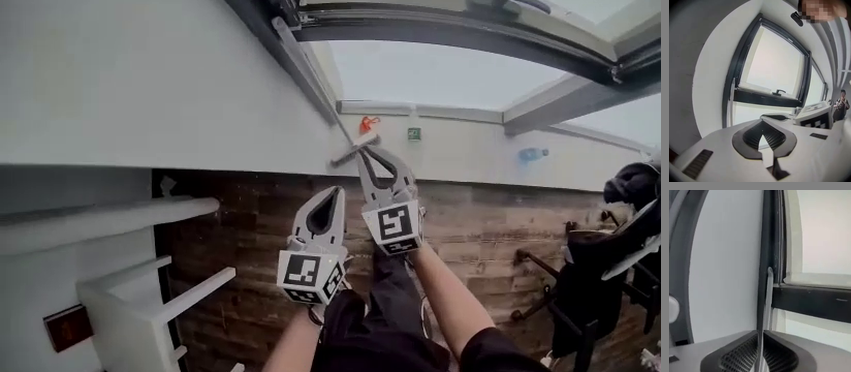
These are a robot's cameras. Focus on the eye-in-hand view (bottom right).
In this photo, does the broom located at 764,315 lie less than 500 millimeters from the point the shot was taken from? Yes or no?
yes
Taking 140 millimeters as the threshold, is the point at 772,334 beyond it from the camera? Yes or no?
no
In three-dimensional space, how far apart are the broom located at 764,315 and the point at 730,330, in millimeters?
around 147 millimeters
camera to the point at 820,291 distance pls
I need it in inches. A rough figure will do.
around 10 inches
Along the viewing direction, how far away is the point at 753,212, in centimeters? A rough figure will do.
around 34 centimeters
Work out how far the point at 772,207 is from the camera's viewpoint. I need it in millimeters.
around 364 millimeters
